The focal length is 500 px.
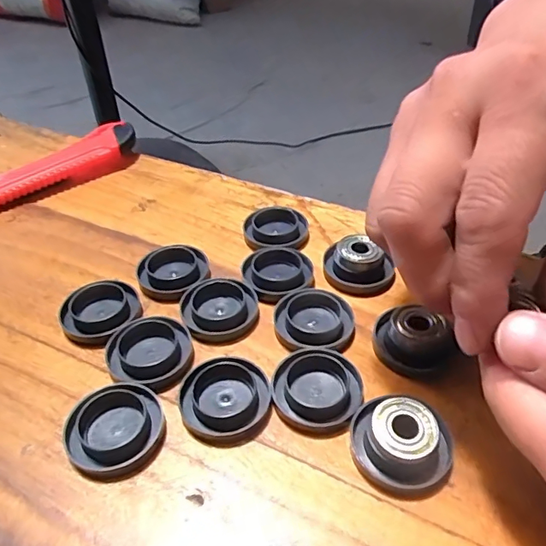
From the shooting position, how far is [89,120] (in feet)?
5.589

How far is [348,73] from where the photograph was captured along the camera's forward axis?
77.39 inches

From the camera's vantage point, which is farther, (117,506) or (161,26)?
(161,26)

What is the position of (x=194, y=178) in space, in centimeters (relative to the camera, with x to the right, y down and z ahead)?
(-4.8, -5.7, 30.2)

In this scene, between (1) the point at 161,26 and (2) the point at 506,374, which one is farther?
(1) the point at 161,26

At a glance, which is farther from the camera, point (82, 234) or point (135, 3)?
point (135, 3)

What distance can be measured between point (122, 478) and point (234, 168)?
120.5 cm

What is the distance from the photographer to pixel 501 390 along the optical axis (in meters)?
0.140

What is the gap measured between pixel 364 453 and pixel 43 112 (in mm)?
1867

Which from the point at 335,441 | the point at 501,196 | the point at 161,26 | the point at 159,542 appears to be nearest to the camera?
the point at 501,196

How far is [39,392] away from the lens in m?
0.190

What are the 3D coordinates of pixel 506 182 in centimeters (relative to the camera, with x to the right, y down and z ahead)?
(6.0, -2.3, 12.9)

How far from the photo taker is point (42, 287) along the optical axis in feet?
0.760

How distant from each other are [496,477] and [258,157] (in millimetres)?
1210

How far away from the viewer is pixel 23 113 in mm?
1718

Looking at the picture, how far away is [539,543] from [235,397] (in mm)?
105

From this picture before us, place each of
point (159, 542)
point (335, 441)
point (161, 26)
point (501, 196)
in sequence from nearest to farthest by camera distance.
point (501, 196)
point (159, 542)
point (335, 441)
point (161, 26)

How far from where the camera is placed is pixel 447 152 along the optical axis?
143 millimetres

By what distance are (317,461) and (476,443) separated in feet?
0.180

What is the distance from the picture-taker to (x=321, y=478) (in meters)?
0.162

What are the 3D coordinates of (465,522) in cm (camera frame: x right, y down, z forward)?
(5.8, 7.6, 15.2)

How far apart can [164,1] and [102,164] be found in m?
2.484

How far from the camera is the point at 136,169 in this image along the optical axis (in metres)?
0.313
